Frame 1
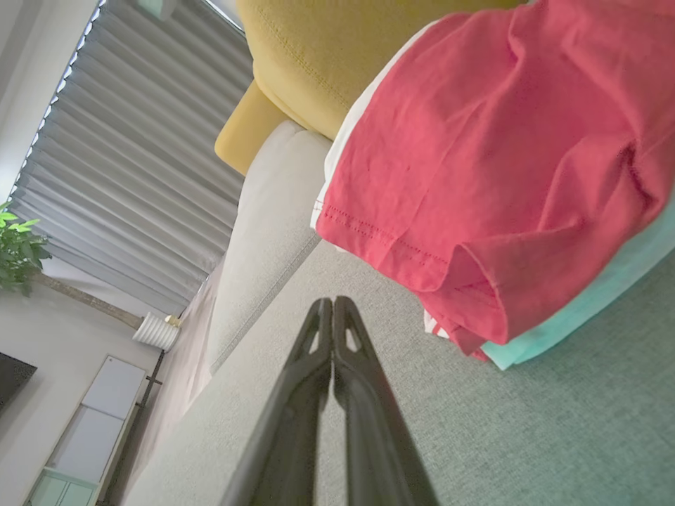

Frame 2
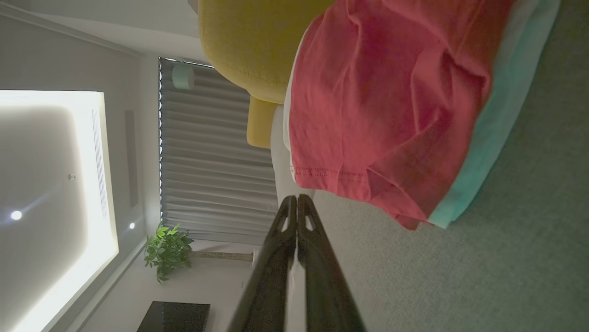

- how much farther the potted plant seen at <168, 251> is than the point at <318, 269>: 3.30 m
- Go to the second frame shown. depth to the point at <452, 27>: 0.10 m
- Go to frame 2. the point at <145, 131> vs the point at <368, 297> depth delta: 3.22 m
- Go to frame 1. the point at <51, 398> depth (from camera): 2.41 m
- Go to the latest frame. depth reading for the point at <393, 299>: 0.18 m
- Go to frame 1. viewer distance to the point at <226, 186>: 3.77 m
